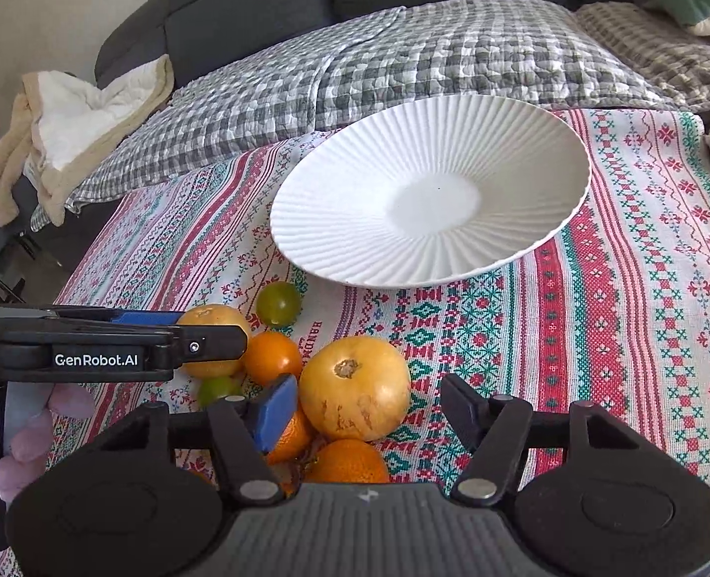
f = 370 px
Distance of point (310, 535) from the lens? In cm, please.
4.6 centimetres
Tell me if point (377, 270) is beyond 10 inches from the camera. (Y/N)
N
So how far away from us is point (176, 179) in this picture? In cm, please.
48.5 centimetres
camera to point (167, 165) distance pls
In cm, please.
49.6 centimetres
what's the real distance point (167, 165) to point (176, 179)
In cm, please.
4.0 centimetres
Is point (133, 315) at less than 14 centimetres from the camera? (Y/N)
N
